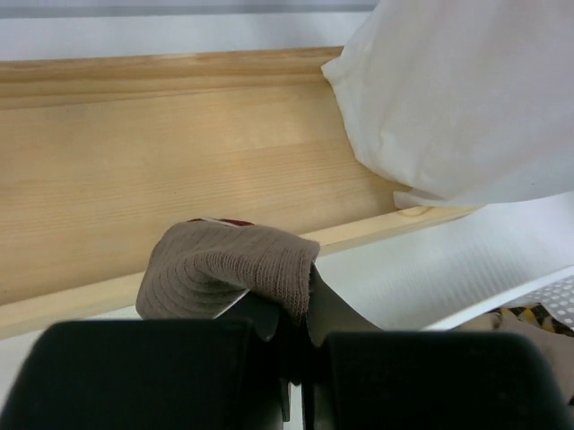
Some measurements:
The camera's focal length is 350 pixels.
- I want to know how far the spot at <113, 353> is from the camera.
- Approx. 0.033 metres.
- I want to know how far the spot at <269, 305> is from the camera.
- Approx. 0.090 metres.
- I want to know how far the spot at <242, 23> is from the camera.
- Approx. 0.477 metres.
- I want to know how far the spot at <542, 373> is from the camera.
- Approx. 0.031 metres.
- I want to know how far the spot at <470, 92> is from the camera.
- Approx. 0.321 metres.
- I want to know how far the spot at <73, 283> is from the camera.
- Approx. 0.303 metres.
